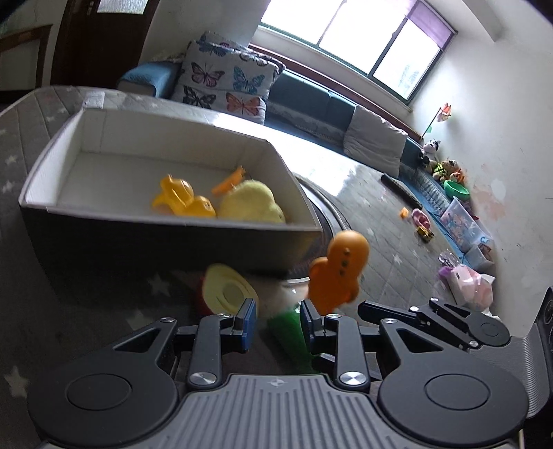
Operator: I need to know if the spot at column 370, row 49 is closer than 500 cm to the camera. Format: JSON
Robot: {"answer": true}
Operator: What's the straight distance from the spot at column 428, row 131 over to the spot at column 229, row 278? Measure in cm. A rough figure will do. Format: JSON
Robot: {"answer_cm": 299}
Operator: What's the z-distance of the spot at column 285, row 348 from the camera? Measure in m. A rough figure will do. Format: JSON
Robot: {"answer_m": 0.22}
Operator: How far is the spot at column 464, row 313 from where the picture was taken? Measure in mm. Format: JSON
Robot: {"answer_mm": 172}
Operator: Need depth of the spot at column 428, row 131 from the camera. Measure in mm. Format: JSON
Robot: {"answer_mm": 2318}
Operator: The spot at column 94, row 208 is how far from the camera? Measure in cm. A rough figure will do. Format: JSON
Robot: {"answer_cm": 22}
